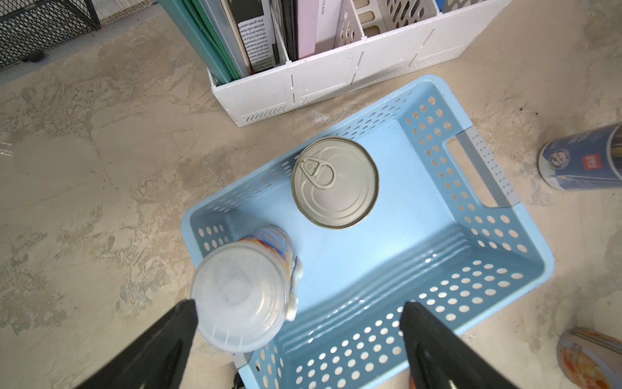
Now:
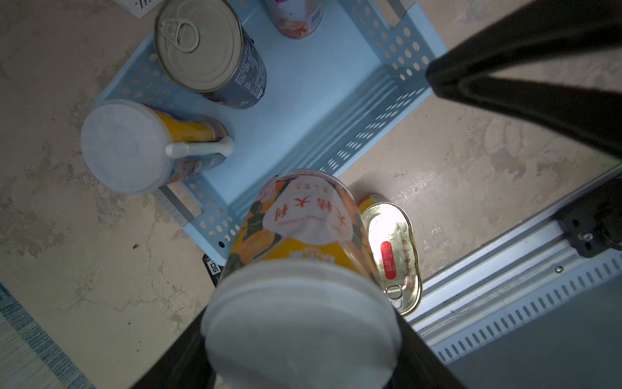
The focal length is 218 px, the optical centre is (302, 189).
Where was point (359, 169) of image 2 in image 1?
hidden
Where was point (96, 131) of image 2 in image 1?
[217, 275]
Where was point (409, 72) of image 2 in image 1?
[493, 245]
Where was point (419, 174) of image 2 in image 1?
[487, 342]
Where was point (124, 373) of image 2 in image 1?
out of view
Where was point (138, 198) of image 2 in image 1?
[171, 293]
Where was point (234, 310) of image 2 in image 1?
moved
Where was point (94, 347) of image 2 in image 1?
out of view
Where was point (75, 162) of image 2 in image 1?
[120, 236]
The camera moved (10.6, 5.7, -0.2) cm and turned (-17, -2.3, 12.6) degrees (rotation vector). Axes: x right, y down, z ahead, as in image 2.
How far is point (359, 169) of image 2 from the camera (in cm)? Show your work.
Match in image 1: hidden, so can't triangulate
Estimated depth ≈ 29.3 cm
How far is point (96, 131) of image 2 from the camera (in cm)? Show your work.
Match in image 1: (217, 275)
Lens distortion: small
Without the rotation = (217, 275) rotated by (17, 2.3, -12.6) degrees = (245, 220)
Shift in x = 245 - 96 = 149 px
Pixels from centre = 245 - 302 = -57 px
Depth = (focal length * move right - pixels from centre * move ahead) / shift = (218 * 10.6 - (-57) * (-0.2)) / 149 = (2310.8 - 11.4) / 149 = 2299.4 / 149 = 15.4 cm
